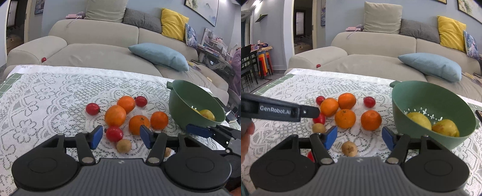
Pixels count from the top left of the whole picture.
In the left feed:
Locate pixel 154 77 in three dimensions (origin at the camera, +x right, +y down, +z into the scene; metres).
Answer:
(0.158, -0.110, 0.516)

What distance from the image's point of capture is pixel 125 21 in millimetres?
1043

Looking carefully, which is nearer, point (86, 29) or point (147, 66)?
point (147, 66)

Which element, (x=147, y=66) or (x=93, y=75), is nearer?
(x=93, y=75)

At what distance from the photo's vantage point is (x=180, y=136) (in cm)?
8.6

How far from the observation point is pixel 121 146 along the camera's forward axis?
7.17 inches

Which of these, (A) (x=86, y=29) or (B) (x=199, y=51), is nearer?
(A) (x=86, y=29)

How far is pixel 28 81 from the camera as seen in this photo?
0.304 metres

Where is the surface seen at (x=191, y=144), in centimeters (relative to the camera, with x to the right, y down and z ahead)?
(5.8, 3.7, 7.5)

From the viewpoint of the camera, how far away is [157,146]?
7.6 cm

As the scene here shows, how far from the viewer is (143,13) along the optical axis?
103.5cm

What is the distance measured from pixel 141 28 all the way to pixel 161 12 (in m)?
0.434

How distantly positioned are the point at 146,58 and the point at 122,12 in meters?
0.774

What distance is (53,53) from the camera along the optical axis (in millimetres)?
645

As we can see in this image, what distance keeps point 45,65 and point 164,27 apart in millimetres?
1334

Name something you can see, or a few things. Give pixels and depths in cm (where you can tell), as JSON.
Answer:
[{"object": "green colander bowl", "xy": [177, 96], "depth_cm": 23.7}, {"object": "beige sofa", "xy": [98, 49], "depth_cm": 71.1}, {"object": "red tomato", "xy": [43, 59], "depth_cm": 52.5}, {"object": "lace tablecloth", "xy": [45, 93]}]

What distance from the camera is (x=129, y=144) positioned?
0.618ft

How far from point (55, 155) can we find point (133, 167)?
0.050 meters
